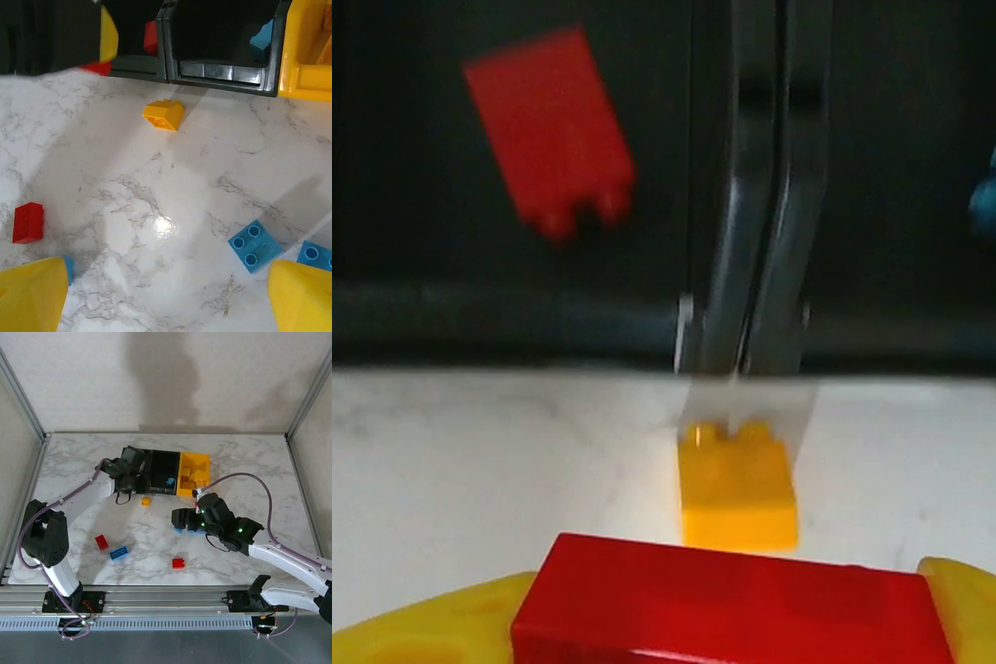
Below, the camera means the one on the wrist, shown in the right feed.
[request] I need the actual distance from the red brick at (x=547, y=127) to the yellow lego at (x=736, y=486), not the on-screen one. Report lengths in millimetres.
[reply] 106 millimetres.
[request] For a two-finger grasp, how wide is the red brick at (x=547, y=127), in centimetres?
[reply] 3.2 centimetres.
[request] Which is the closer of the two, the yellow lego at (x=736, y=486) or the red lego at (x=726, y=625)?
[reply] The red lego.
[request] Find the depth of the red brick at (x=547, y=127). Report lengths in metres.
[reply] 0.168 metres.
